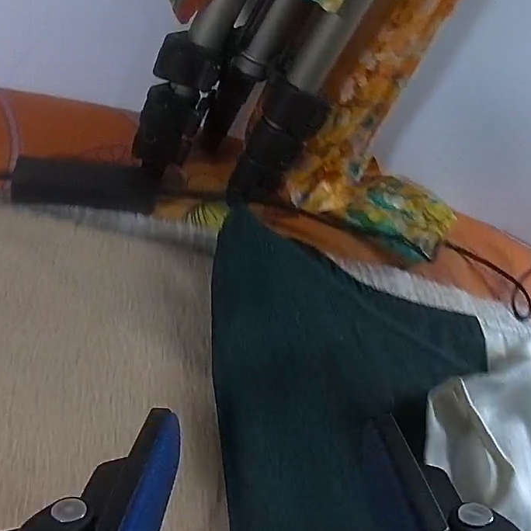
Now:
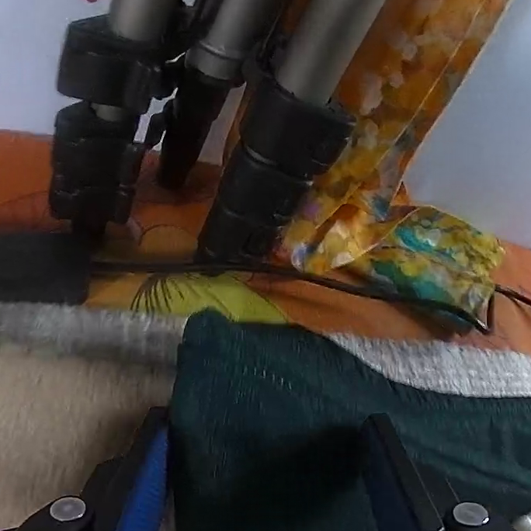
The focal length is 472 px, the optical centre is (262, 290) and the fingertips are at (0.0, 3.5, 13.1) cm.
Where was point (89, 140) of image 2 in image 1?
[170, 106]
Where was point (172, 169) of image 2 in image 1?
[211, 137]
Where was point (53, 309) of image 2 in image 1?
[131, 215]
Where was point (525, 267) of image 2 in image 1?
[475, 234]
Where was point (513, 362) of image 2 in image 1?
[456, 295]
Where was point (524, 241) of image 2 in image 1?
[473, 213]
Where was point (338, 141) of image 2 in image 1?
[323, 117]
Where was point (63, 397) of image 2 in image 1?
[141, 261]
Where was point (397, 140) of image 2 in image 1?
[363, 121]
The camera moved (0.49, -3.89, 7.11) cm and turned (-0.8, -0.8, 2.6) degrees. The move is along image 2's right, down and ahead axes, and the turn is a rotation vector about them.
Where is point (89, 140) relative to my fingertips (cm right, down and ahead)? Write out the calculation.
Match in image 1: (170, 106)
Lens distortion: large, but it mostly cancels out here
Without the rotation = (170, 106) rotated by (0.8, 0.8, -2.6) degrees = (168, 103)
Shift in x = 168 - 89 = 79 px
Pixels from centre = 168 - 262 = -94 px
Depth = (focal length × move right - pixels from centre × move ahead) / shift = (472 × 0.49 - (-94) × 7.11) / 79 = (231.28 - (-668.34)) / 79 = 899.62 / 79 = 11.4 cm
Right of the camera ≈ -4.5 cm
Down from the camera ≈ -4.0 cm
Offset = (right, down, depth) - fingertips = (-4.5, -4.0, 11.4) - (0.0, 3.5, 13.1) = (-4.5, -7.5, -1.7) cm
Between the fingers? no
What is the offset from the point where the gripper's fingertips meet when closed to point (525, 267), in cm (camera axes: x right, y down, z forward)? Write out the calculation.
Match in image 1: (475, 234)
Lens distortion: too large to triangulate
Depth ≈ 24.2 cm
Right of the camera ≈ 15.2 cm
Down from the camera ≈ -1.4 cm
Offset = (right, down, depth) - fingertips = (15.2, -1.4, 24.2) - (0.0, 3.5, 13.1) = (15.2, -4.9, 11.1) cm
Between the fingers? no
